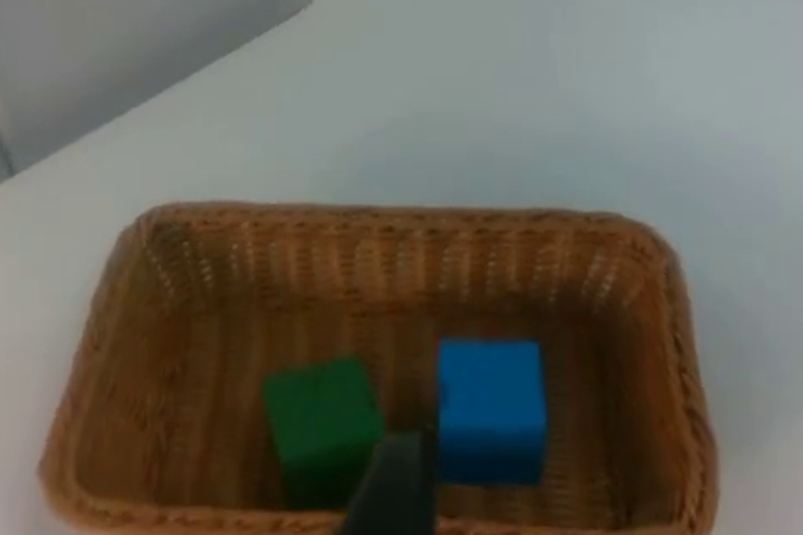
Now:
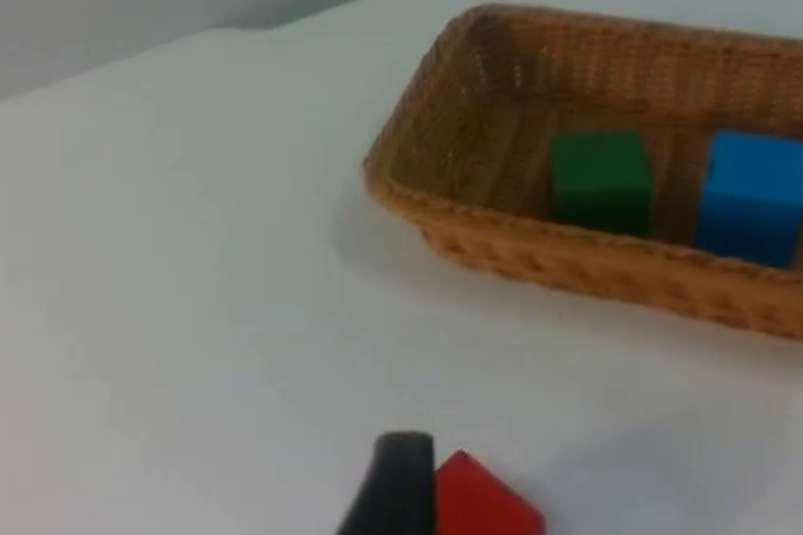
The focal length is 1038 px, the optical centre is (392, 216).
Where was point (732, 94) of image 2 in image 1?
[444, 272]
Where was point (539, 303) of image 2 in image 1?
out of view
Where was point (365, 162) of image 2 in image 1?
[42, 467]
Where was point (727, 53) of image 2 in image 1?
[433, 233]
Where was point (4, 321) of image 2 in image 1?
out of view
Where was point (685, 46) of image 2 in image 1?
[387, 230]
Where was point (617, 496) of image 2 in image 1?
out of view
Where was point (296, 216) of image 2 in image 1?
out of view
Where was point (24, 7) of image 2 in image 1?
out of view
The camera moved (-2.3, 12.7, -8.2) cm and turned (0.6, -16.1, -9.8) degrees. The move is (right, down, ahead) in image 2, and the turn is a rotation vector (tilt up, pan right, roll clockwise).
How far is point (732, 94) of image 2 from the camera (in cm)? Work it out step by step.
Match in image 1: (444, 272)
Lens distortion: small
Without the rotation = (444, 272) rotated by (-0.6, 16.1, 9.8) degrees = (735, 321)
Shift in y = 321 - 94 = 227 px
Pixels from centre = 321 - 216 = 105 px
Depth = (focal length * move down - pixels from centre * move ahead) / shift = (1038 * 12.7 - 105 * (-8.2)) / 227 = (13182.6 - (-861)) / 227 = 14043.6 / 227 = 61.9 cm
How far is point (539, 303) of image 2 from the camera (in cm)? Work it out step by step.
Match in image 1: out of view, so can't triangulate
Estimated depth ≈ 57.1 cm
